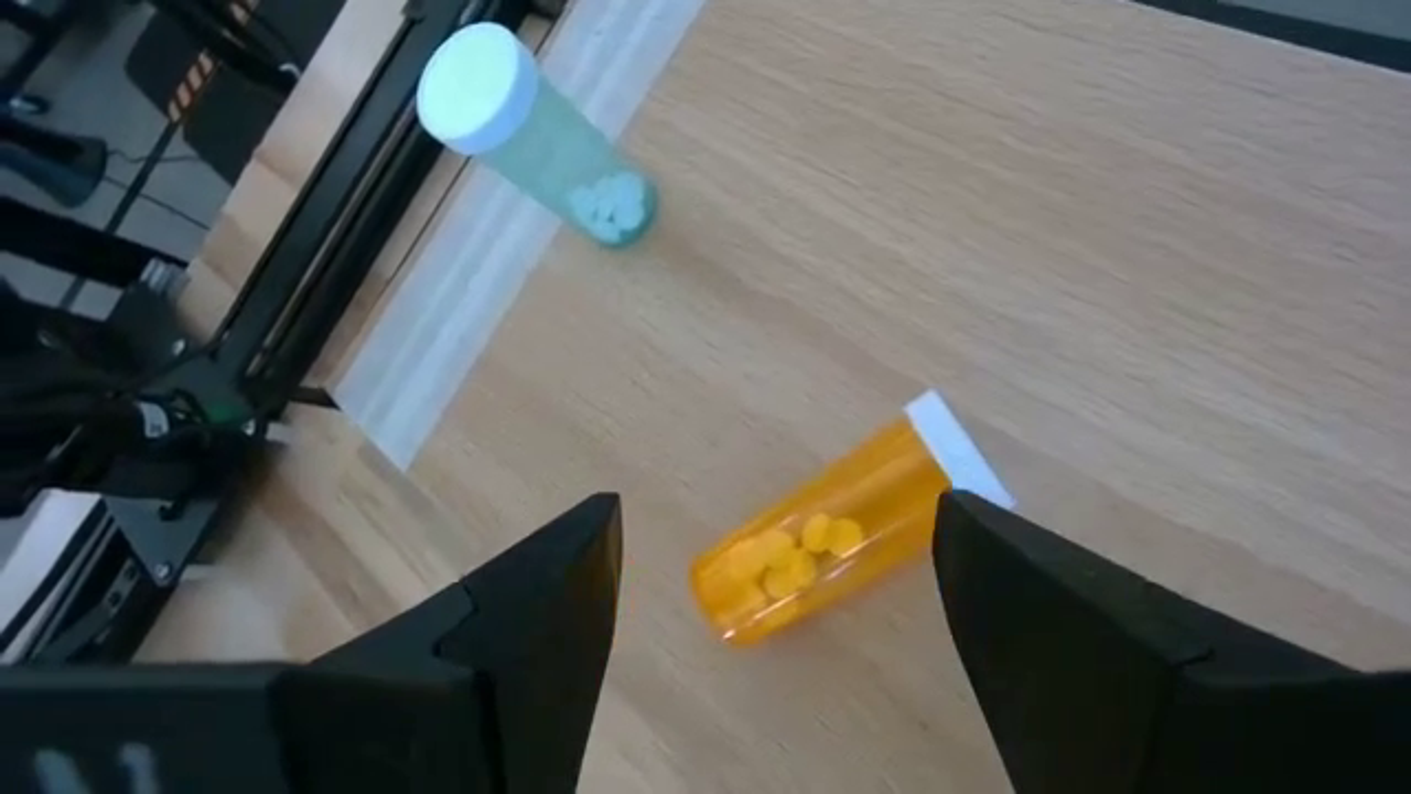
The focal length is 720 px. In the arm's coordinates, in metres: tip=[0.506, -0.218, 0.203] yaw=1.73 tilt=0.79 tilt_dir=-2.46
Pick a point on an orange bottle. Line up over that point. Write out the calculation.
Orange bottle: pixel (838, 532)
Spot straight below the gripper: (856, 547)
Gap right in the picture ≈ -0.002 m
Gap up in the picture ≈ 0.003 m
Picture right, in the arm's axes = (cos(yaw), sin(yaw)) = (cos(1.73), sin(1.73)) = (-0.159, 0.987)
Picture up, in the arm's axes = (-sin(yaw), cos(yaw)) = (-0.987, -0.159)
Move = gap right × picture right + gap up × picture up = -0.002 × (-0.159, 0.987) + 0.003 × (-0.987, -0.159) = (-0.003, -0.002) m
Goal = tip + move = (0.506, -0.218) + (-0.003, -0.002) = (0.503, -0.220) m
Distance to move = √((-0.003)² + (-0.002)²) = 0.004 m
Lined up already (within 0.02 m)? 0.004 < 0.02, so yes
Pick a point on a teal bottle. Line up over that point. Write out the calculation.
Teal bottle: pixel (536, 135)
Spot straight below the gripper: (856, 547)
Gap right in the picture ≈ -0.053 m
Gap up in the picture ≈ 0.086 m
Picture right, in the arm's axes = (cos(yaw), sin(yaw)) = (cos(1.73), sin(1.73)) = (-0.159, 0.987)
Picture up, in the arm's axes = (-sin(yaw), cos(yaw)) = (-0.987, -0.159)
Move = gap right × picture right + gap up × picture up = -0.053 × (-0.159, 0.987) + 0.086 × (-0.987, -0.159) = (-0.076, -0.066) m
Goal = tip + move = (0.506, -0.218) + (-0.076, -0.066) = (0.430, -0.284) m
Distance to move = √((-0.076)² + (-0.066)²) = 0.101 m
Lined up already (within 0.02 m)? 0.101 ≥ 0.02, so no
